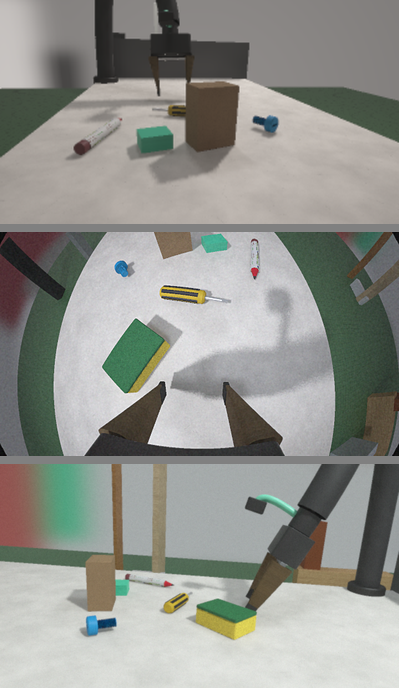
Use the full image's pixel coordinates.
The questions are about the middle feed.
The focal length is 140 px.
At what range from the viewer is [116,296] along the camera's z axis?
0.790ft

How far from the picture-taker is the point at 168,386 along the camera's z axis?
189 mm

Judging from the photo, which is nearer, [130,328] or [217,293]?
[130,328]

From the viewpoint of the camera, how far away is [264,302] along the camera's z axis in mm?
216

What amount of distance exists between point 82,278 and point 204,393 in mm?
461

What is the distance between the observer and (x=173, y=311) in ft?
0.72

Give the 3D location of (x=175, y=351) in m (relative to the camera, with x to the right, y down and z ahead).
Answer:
(-0.035, 0.011, 0.202)

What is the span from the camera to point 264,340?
198 mm

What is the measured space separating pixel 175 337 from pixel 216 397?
107 millimetres

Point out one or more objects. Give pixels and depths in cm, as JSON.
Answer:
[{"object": "block", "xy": [214, 242], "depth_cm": 23.4}, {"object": "bolt", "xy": [122, 268], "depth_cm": 23.6}, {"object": "box", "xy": [173, 243], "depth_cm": 22.8}, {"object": "screwdriver", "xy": [186, 295], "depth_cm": 20.3}, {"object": "marker", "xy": [254, 258], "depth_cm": 22.5}, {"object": "sponge", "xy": [134, 356], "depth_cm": 16.7}]

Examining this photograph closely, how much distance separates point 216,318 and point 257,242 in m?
0.23

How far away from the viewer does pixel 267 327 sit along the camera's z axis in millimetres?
203

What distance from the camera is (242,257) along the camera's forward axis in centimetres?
24.9

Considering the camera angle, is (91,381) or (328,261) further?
(328,261)

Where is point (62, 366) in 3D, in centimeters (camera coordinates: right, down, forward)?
(-32.1, 5.2, 20.9)

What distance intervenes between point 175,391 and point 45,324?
9.423 feet

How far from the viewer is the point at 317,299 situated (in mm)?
1079

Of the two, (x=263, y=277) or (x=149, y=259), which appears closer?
(x=263, y=277)
